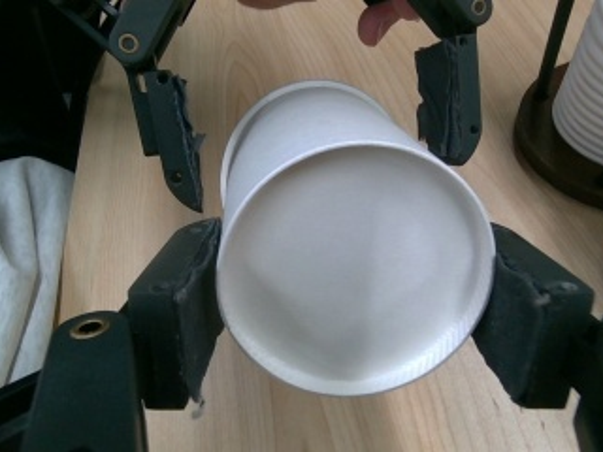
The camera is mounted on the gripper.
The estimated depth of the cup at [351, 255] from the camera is 8 centimeters.
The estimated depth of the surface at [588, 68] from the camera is 18 centimeters.
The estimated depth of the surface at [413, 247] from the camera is 8 centimeters.
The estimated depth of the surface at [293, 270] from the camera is 8 centimeters.
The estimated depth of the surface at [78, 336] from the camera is 6 centimeters.
